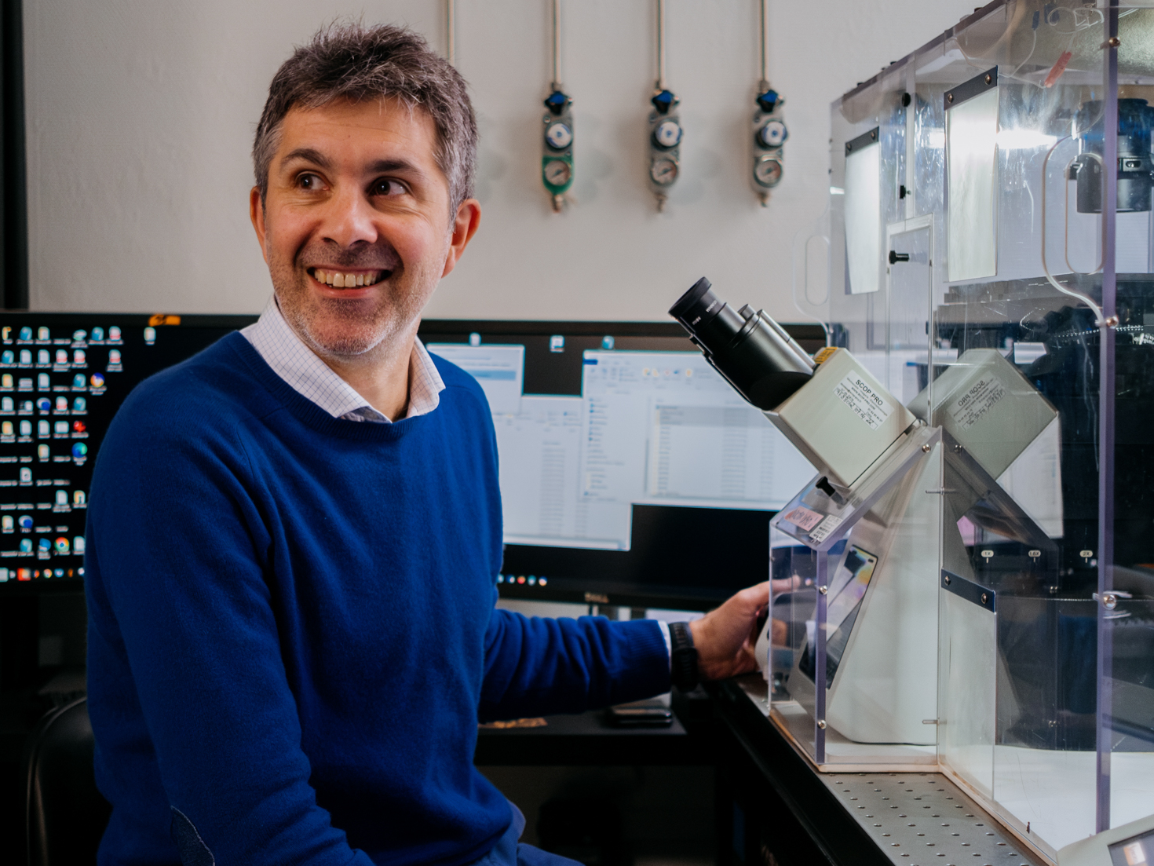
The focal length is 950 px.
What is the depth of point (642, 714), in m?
1.397
